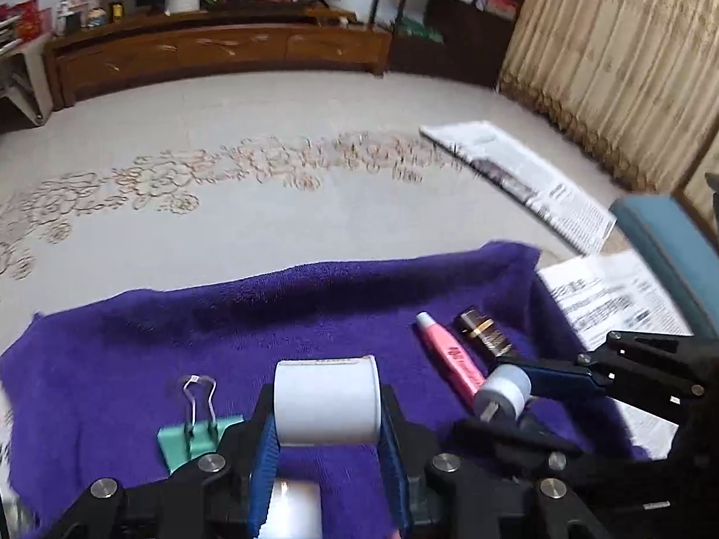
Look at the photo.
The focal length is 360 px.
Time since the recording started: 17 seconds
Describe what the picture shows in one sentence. A black gripper holds a white cylindrical object above a purple cloth with a green binder clip and a pink tube on it, in a room with a wooden cabinet and curtains.
Determine the physical width of the object near (x=326, y=400). 32 mm
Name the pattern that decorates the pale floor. Brown floral pattern
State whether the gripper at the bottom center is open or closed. Closed around an object
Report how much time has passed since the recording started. 17 seconds
